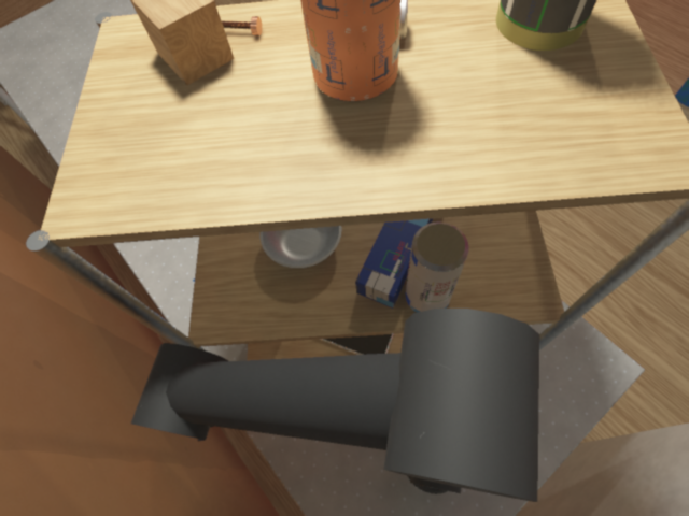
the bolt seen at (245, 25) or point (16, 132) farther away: point (16, 132)
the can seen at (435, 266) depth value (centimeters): 41.4
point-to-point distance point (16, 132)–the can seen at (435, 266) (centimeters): 234.8
